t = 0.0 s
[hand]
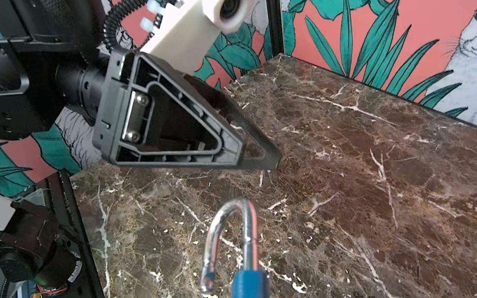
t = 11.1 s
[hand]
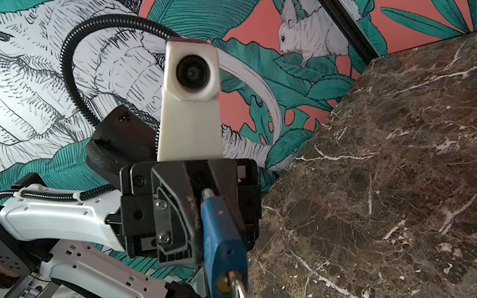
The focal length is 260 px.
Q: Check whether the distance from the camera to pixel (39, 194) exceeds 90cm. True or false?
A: false
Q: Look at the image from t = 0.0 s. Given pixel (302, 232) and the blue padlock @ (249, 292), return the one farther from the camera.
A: pixel (302, 232)
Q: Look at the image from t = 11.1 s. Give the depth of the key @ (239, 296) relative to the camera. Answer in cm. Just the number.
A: 9.2
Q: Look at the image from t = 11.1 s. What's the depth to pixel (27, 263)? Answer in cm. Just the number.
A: 38.0
